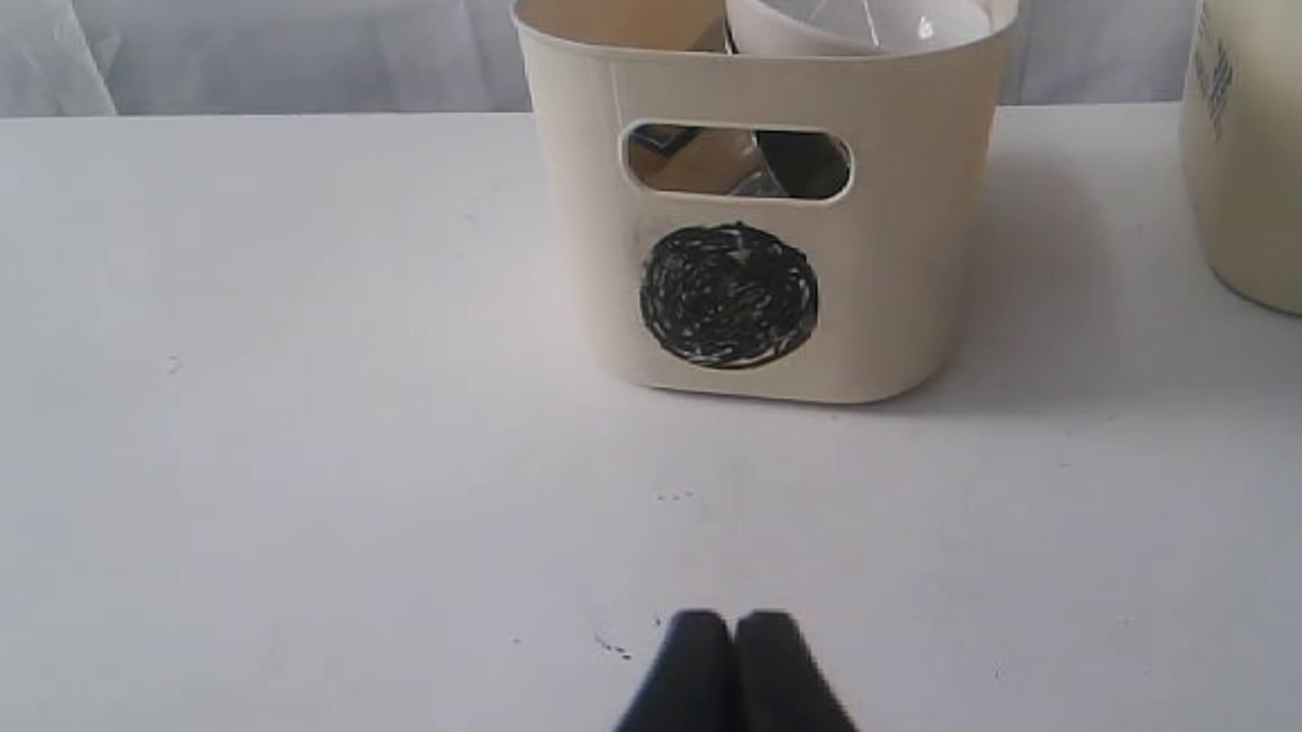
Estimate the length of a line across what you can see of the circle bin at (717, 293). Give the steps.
Real span ≈ 15.5 cm
Opposite edges: (544, 154), (985, 154)
Span in the image = 985 - 544 = 441 px
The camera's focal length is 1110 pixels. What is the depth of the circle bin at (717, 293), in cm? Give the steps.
Depth = focal length * real span / span in the image = 1110 * 15.5 / 441 = 39.0 cm
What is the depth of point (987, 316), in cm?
49.5
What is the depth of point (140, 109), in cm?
77.4
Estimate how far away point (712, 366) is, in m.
0.43
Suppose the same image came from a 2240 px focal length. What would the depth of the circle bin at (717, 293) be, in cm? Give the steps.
Depth = focal length * real span / span in the image = 2240 * 15.5 / 441 = 78.7 cm
